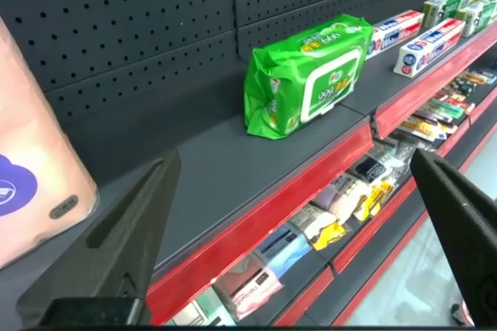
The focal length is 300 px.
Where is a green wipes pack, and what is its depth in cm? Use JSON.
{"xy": [303, 74], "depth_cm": 34.7}
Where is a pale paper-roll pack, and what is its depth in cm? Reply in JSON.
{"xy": [17, 165], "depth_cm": 24.4}
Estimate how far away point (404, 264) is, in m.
1.253
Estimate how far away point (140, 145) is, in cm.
41.1
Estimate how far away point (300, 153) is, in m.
0.381
